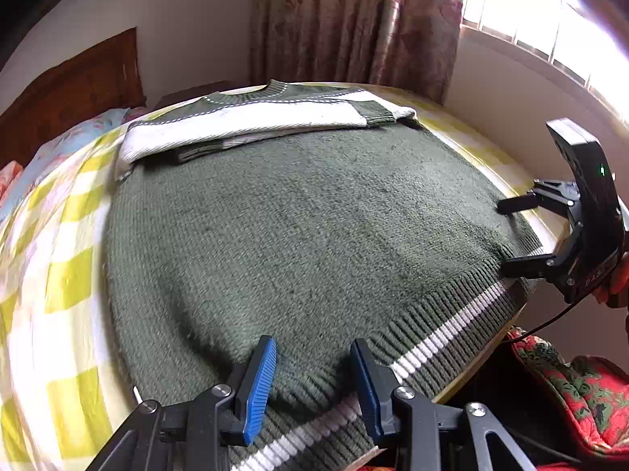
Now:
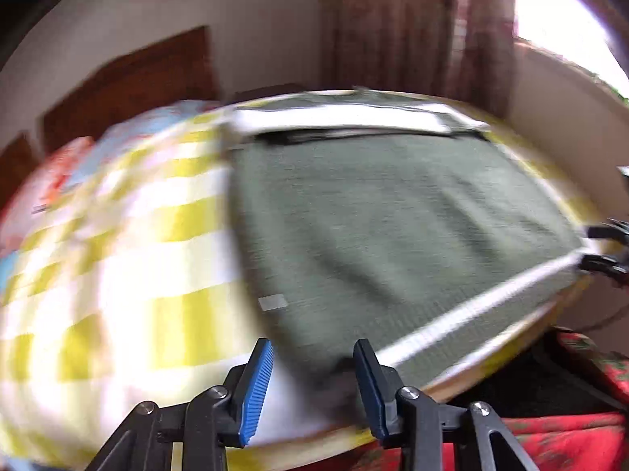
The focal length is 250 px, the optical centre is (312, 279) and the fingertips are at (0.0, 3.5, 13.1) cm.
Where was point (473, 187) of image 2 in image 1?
[397, 194]
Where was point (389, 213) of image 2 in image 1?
[281, 249]
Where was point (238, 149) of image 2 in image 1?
[123, 180]
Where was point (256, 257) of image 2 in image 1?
[118, 335]
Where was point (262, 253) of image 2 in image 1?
[124, 329]
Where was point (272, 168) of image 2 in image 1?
[155, 202]
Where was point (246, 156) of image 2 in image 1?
[128, 189]
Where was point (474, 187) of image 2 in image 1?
[398, 194]
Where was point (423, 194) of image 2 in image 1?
[329, 214]
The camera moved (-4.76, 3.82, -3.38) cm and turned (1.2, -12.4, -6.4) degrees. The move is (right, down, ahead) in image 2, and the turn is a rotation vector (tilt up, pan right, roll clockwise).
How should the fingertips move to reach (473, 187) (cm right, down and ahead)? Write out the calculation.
Match in image 1: (397, 194)
Lens distortion: too large to triangulate
Depth by eye ~ 22.1 cm
Right of the camera ~ 17.9 cm
Down from the camera ~ -10.3 cm
Offset = (right, down, depth) - fingertips = (17.9, -10.3, 22.1) - (0.0, 3.5, 13.1) = (17.9, -13.8, 9.0) cm
Is that point where the fingertips would close? no
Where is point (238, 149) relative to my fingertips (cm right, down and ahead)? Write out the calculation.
Match in image 1: (123, 180)
Lens distortion: too large to triangulate
Depth by eye ~ 24.4 cm
Right of the camera ~ -8.2 cm
Down from the camera ~ -14.6 cm
Offset = (right, down, depth) - fingertips = (-8.2, -14.6, 24.4) - (0.0, 3.5, 13.1) = (-8.2, -18.1, 11.3) cm
Is that point where the fingertips would close? no
